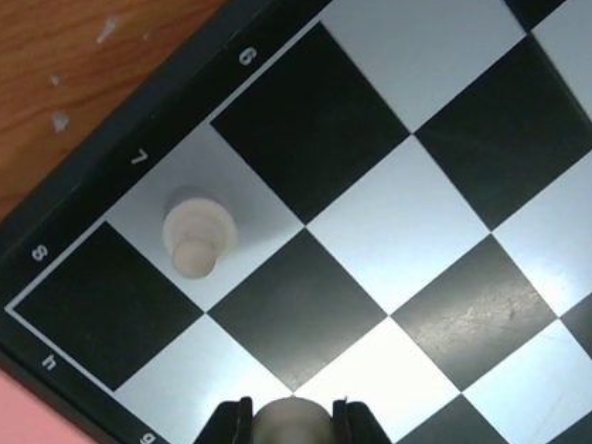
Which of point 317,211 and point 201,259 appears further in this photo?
point 317,211

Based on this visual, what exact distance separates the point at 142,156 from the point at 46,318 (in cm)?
4.5

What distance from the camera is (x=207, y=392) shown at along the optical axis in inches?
5.42

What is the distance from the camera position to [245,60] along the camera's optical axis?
0.380 feet

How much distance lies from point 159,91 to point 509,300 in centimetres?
9.7

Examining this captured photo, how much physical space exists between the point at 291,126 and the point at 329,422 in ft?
0.202

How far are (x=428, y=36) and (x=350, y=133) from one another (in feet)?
0.085

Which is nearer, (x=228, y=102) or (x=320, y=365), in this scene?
(x=228, y=102)

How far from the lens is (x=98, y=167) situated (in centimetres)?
11.9

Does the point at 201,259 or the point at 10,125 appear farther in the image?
the point at 10,125

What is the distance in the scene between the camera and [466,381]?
0.144 metres

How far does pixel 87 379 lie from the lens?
13.3cm

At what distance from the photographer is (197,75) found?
11.6cm

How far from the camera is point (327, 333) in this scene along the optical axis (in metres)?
0.136

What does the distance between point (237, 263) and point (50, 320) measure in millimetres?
46

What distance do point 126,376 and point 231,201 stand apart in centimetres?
5.2

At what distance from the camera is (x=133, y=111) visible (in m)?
0.117

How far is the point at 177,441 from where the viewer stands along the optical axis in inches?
5.55

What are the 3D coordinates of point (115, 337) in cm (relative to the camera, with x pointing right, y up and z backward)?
(-4.3, -2.8, -13.1)

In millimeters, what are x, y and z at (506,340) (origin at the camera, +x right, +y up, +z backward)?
(54, -30, -142)

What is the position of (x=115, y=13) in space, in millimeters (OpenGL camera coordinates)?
(-41, 47, -125)
